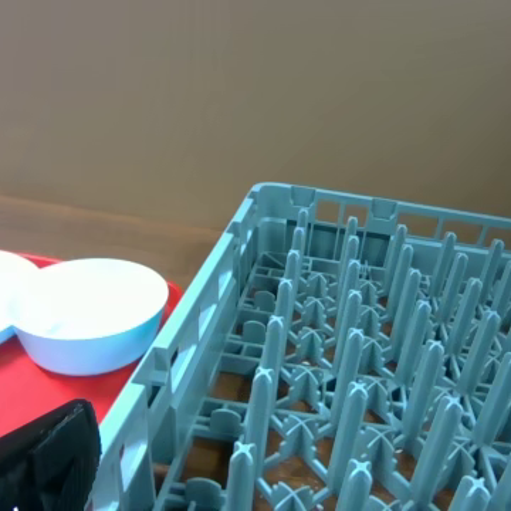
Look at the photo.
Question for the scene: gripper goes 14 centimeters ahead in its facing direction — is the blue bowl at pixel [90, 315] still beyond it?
Yes.
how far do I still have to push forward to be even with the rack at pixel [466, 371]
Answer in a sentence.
Moving straight along its axis, the tool tip reaches the level of the rack at pixel [466, 371] after 22.9 centimeters.
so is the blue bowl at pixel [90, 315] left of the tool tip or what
Yes.
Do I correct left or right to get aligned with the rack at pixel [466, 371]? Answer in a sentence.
The rack at pixel [466, 371] is positioned to the gripper's right.
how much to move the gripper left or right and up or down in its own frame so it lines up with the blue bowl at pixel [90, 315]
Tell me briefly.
Go 18.6 centimeters to the left and 12.7 centimeters down.
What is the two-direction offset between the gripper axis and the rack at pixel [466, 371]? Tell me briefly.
Go 11.8 centimeters to the right and 17.1 centimeters down.
